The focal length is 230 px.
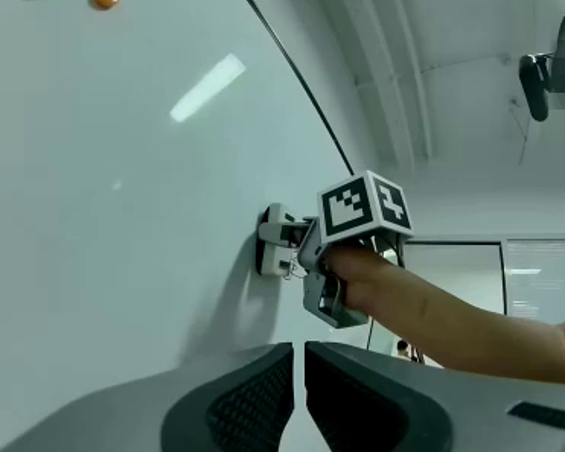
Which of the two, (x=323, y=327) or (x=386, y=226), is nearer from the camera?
(x=386, y=226)

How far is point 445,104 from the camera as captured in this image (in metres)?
1.971

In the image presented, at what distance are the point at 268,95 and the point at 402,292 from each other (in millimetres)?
386

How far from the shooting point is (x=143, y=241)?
219 millimetres

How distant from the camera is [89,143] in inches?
7.01

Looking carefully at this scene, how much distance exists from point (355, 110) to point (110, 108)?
2.313 metres

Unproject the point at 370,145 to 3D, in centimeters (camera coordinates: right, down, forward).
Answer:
(102.1, -95.4, 250.1)

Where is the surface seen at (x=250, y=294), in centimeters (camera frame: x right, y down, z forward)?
(-4.8, 10.2, 33.1)

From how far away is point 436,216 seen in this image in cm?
219.6

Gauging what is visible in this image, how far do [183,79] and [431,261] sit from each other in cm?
242.1

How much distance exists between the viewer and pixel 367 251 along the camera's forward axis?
0.232 meters

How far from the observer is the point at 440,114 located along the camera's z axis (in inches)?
82.24

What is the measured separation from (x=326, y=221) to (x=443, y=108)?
2.776m

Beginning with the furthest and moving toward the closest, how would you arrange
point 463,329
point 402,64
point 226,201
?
point 402,64, point 226,201, point 463,329

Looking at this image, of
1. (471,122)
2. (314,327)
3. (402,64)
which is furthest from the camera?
(471,122)

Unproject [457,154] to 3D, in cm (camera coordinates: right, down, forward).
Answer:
(215.4, -91.7, 235.5)

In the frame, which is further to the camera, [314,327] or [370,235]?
[314,327]

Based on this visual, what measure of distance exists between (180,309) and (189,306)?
12 mm

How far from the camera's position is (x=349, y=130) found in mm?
1872

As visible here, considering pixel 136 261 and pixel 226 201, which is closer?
pixel 136 261

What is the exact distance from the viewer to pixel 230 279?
1.001 ft

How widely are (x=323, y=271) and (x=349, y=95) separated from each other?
2.184m

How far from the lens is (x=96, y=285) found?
177 mm
